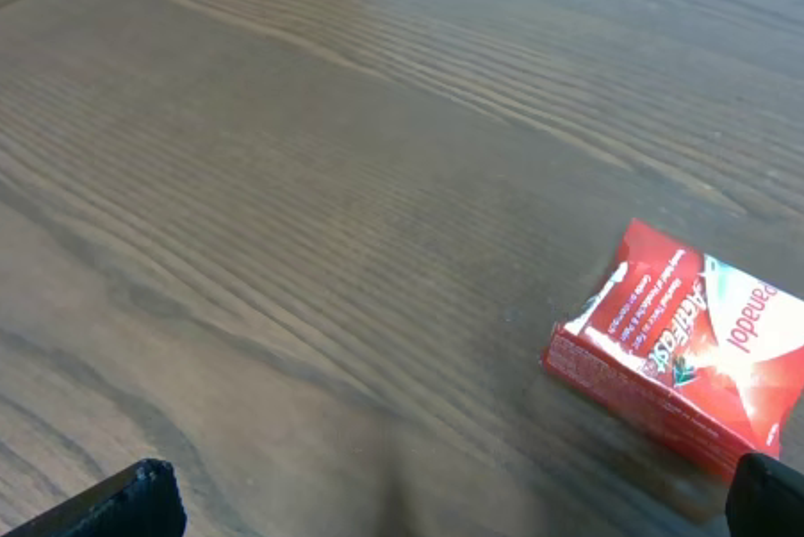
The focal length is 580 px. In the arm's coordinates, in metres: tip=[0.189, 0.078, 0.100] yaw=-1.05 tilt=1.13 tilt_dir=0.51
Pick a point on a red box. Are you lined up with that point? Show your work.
Red box: at (689, 346)
Going straight down, the gripper lands: below the image
Error right in the image ≈ 0.090 m
Error up in the image ≈ 0.076 m
Image right, in the arm's axes = (cos(yaw), sin(yaw)) = (cos(-1.05), sin(-1.05)) = (0.498, -0.867)
Image up, in the arm's axes = (-sin(yaw), cos(yaw)) = (0.867, 0.498)
Move = error right * image right + error up * image up = 0.090 * (0.498, -0.867) + 0.076 * (0.867, 0.498) = (0.111, -0.040) m
Goal = tip + move = (0.189, 0.078) + (0.111, -0.040) = (0.300, 0.038) m
Length of the move = sqrt(0.111^2 + (-0.040)^2) = 0.118 m
Lined up (within 0.02 m)? 0.118 >= 0.02, so no
